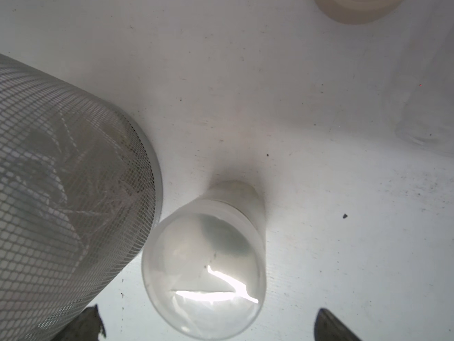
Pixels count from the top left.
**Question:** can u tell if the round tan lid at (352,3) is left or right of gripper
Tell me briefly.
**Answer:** Horizontally, the round tan lid at (352,3) is offset from the gripper to the right.

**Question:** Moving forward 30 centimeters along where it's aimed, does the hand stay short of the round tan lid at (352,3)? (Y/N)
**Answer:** N

